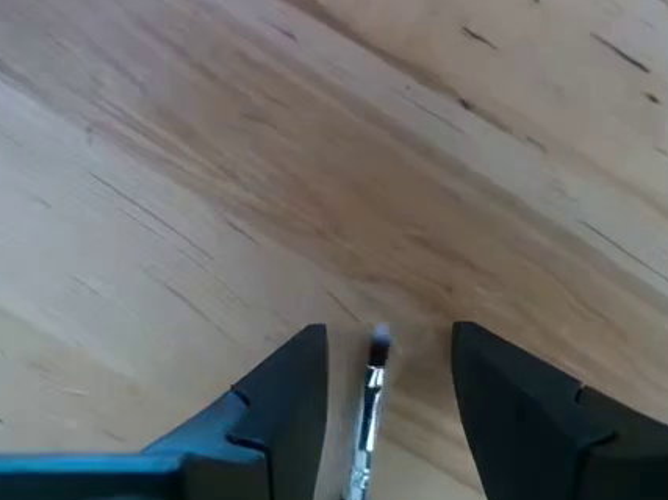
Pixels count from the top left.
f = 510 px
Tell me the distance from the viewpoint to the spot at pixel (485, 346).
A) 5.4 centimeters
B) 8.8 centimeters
B
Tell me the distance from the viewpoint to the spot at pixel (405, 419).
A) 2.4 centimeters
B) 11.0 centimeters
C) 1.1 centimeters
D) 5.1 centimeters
B
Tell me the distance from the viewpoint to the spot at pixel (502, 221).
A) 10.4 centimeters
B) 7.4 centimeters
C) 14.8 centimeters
A
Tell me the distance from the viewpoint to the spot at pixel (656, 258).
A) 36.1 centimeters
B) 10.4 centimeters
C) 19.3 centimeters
B
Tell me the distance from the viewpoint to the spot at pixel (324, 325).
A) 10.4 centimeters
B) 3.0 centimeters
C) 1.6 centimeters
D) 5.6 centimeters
A
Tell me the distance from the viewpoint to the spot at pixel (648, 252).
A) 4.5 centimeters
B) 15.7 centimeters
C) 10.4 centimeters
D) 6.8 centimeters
C
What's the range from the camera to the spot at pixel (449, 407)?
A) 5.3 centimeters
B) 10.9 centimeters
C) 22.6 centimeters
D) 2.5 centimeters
B
